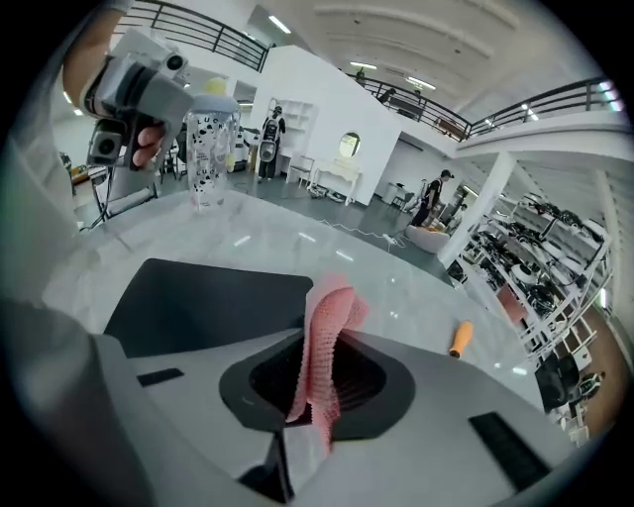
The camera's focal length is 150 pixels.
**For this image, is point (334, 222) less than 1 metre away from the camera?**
Nope

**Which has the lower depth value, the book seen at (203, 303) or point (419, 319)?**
book seen at (203, 303)

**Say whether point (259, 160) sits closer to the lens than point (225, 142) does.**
Nope

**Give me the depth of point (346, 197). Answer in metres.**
3.40

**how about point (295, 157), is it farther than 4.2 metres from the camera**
Nope

